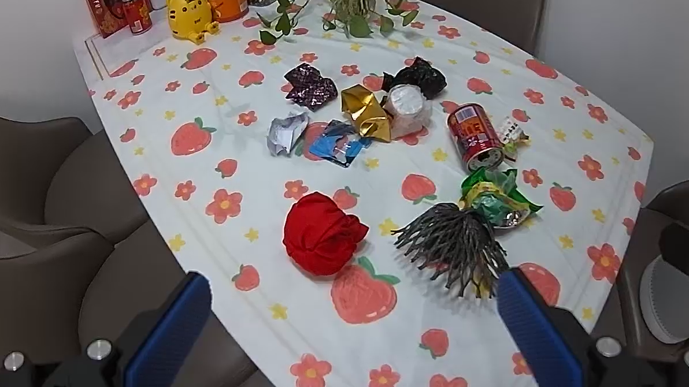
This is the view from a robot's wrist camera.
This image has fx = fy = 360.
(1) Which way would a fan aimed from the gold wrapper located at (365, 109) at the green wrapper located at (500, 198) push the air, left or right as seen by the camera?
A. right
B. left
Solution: A
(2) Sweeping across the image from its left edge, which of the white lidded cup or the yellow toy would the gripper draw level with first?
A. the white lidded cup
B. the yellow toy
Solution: B
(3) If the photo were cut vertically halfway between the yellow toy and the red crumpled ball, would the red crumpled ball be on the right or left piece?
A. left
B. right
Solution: B
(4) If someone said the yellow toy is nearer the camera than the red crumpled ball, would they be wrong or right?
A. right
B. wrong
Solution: B
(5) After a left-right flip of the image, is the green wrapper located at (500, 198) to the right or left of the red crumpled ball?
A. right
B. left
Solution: B
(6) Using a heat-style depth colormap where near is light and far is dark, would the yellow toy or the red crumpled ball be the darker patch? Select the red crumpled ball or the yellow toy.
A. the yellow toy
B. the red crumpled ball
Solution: A
